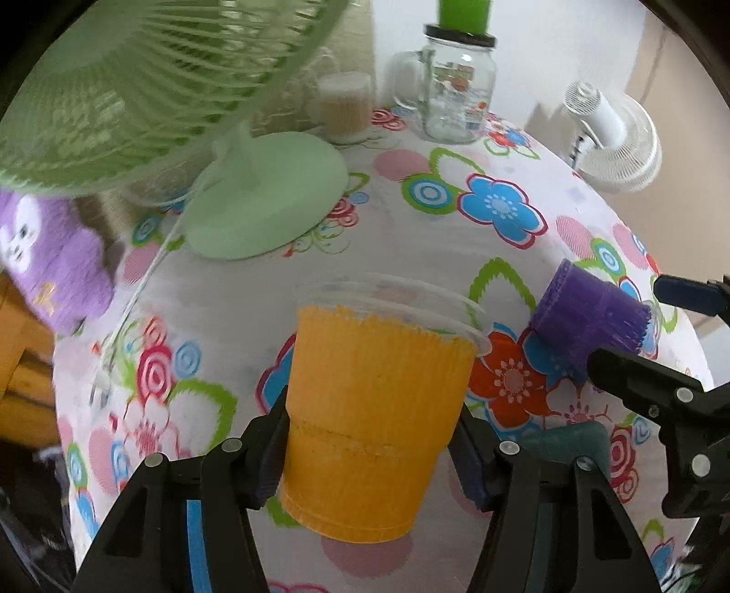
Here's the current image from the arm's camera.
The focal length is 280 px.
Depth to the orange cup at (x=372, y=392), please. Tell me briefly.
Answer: It's roughly 2.8 inches from the lens.
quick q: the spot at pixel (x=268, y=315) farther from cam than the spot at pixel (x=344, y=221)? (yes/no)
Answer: no
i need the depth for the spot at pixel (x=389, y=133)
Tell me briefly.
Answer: Approximately 10.9 inches.
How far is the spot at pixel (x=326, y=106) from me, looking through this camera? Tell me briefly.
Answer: Around 9.0 inches.
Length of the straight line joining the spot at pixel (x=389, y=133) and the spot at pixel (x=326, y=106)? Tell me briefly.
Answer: Close to 3.3 inches.
